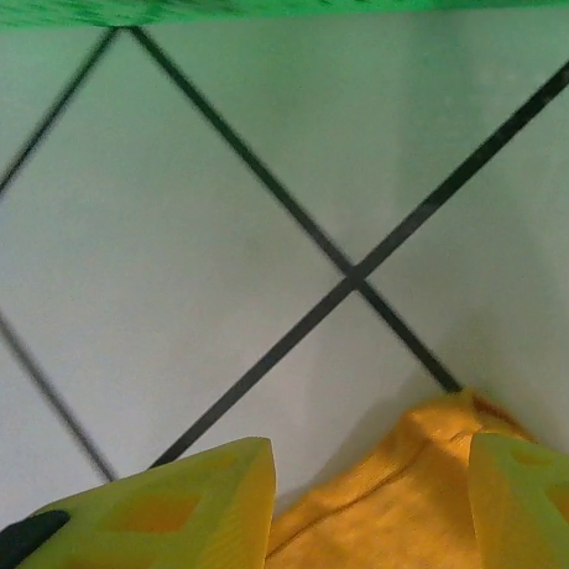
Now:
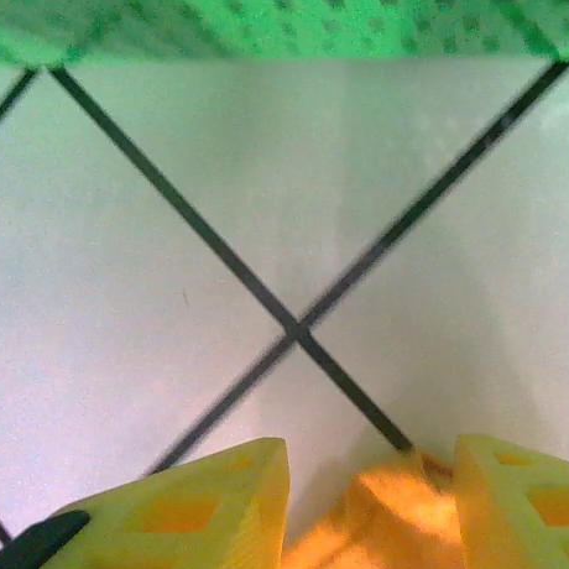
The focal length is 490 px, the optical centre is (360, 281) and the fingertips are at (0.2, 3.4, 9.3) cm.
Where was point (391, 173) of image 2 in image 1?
[449, 129]
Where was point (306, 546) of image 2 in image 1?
[357, 476]
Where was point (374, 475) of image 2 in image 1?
[423, 412]
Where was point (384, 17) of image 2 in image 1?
out of view
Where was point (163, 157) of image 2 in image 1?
[232, 111]
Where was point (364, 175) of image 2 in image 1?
[423, 130]
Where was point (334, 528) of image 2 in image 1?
[385, 458]
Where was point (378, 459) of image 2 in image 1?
[428, 398]
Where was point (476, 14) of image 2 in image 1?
out of view
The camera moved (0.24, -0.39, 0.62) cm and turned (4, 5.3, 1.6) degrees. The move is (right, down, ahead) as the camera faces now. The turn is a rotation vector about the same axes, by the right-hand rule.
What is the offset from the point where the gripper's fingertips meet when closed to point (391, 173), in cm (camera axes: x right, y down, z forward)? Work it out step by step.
Match in image 1: (449, 129)
Lens distortion: small
Corrected for the turn = (449, 129) rotated by (-4, -5.3, -1.6) degrees = (398, 166)
Disparity in x = 398 - 391 = 7 px, too small to triangulate
Depth by eye: about 11.1 cm
Right of the camera = (x - centre x) * depth / focal length = (391 - 360) * 11.1 / 490 = 0.7 cm
Down from the camera = (y - centre y) * depth / focal length = (173 - 281) * 11.1 / 490 = -2.4 cm
Offset = (right, down, depth) - fingertips = (0.7, -2.4, 11.1) - (0.2, 3.4, 9.3) = (0.5, -5.8, 1.8) cm
Would closing now pinch that exact spot? no
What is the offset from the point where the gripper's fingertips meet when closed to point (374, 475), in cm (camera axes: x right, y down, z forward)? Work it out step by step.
Match in image 1: (423, 412)
Lens distortion: small
Corrected for the turn = (423, 412) rotated by (-4, -5.3, -1.6) degrees = (382, 447)
Disparity in y = 447 - 475 = -28 px
Pixels from centre = 447 - 281 = 166 px
Depth = (focal length * move down - pixels from centre * move ahead) / disparity = (490 * (-0.39) - 166 * 0.62) / (-28) = (-191.1 - 102.92) / (-28) = -294.02 / (-28) = 10.5 cm
Right of the camera = (x - centre x) * depth / focal length = (374 - 360) * 10.5 / 490 = 0.3 cm
Down from the camera = (y - centre y) * depth / focal length = (475 - 281) * 10.5 / 490 = 4.2 cm
Offset = (right, down, depth) - fingertips = (0.3, 4.2, 10.5) - (0.2, 3.4, 9.3) = (0.1, 0.8, 1.2) cm
Would closing now pinch that exact spot? maybe
